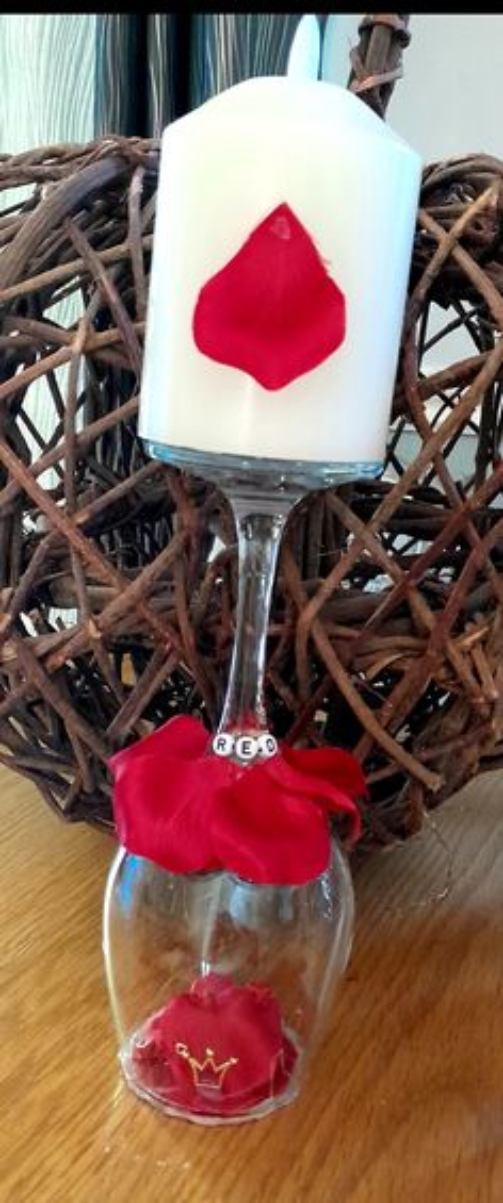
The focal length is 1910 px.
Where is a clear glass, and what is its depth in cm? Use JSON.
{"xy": [226, 931], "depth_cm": 57.9}
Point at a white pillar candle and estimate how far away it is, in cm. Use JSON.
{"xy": [335, 226], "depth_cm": 50.7}
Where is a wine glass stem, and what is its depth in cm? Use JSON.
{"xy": [252, 610], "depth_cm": 55.8}
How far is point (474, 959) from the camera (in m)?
0.654
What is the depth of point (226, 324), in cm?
50.7
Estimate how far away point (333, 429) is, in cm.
51.6
